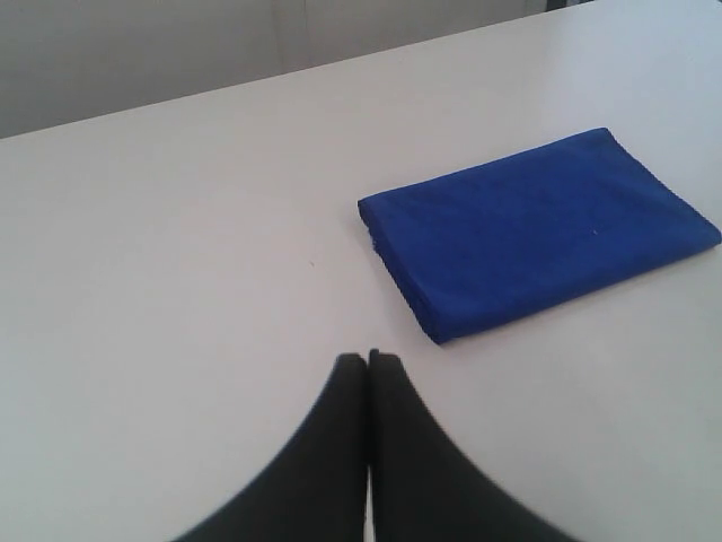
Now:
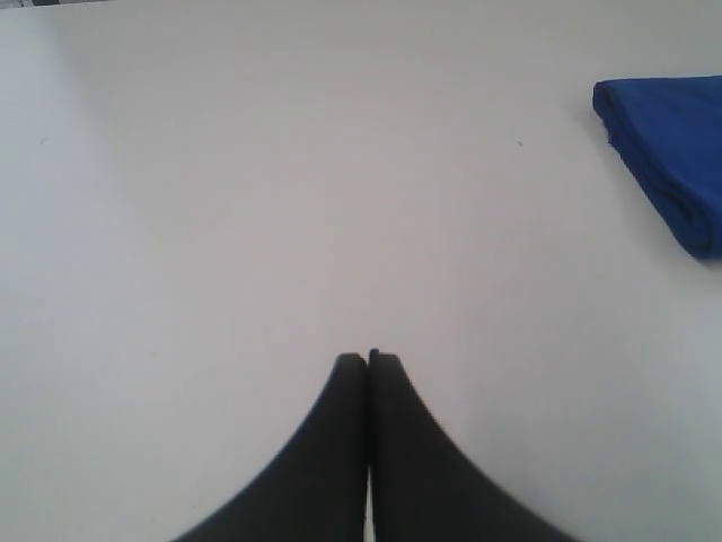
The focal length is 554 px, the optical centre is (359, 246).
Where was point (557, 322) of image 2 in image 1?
hidden
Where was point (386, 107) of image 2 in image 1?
[202, 247]
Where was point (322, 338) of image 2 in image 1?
[191, 488]
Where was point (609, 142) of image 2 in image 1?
[374, 249]
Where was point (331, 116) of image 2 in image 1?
[157, 267]
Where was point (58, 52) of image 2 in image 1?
out of view
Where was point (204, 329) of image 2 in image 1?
[97, 509]
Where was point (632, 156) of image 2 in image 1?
[389, 261]
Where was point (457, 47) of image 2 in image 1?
[251, 169]
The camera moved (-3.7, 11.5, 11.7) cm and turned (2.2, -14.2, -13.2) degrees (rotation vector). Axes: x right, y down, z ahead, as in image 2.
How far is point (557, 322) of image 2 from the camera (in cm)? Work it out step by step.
Match in image 1: hidden, so can't triangulate
Depth by eye ≈ 28.4 cm
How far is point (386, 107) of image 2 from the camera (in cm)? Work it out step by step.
Match in image 1: (202, 247)
Lens distortion: small
Corrected for the turn = (202, 247) rotated by (-2.2, 14.2, 13.2) degrees = (344, 249)
Parallax in y = 249 - 107 = 142 px
Pixels from centre = 249 - 246 = 3 px
Depth = (focal length * move down - pixels from centre * move ahead) / parallax = (554 * 11.5 - 3 * 11.7) / 142 = (6371 - 35.1) / 142 = 6335.9 / 142 = 44.6 cm
